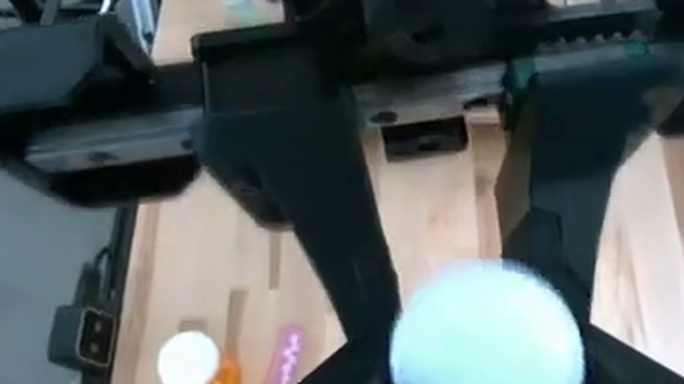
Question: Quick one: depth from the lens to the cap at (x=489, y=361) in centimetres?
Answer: 8 centimeters

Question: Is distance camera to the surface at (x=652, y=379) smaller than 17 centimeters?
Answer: yes

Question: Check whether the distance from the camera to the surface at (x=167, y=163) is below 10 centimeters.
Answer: no

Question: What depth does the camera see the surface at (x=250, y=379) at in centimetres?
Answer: 52 centimeters

